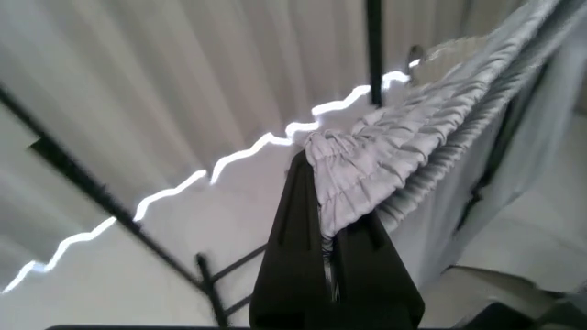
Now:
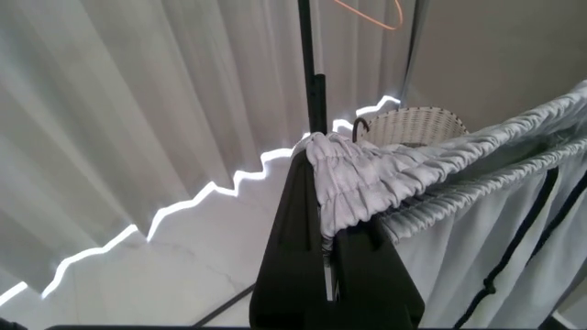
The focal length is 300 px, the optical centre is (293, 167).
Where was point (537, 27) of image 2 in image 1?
out of view
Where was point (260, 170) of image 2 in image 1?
[313, 121]
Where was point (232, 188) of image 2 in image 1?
[286, 138]
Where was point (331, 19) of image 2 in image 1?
out of view
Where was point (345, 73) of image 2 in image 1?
[397, 23]
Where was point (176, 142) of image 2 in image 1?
[236, 93]
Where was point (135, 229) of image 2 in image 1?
[201, 175]
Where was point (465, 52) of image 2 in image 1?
out of view
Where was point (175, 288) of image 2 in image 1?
[238, 222]
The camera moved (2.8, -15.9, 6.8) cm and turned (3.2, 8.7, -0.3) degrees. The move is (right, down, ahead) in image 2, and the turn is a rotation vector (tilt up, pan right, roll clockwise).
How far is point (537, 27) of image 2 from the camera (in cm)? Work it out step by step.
Match in image 1: out of view, so can't triangulate
Depth by eye ≈ 107.5 cm
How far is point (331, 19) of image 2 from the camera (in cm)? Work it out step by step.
Match in image 1: out of view, so can't triangulate
Depth by eye ≈ 133.7 cm
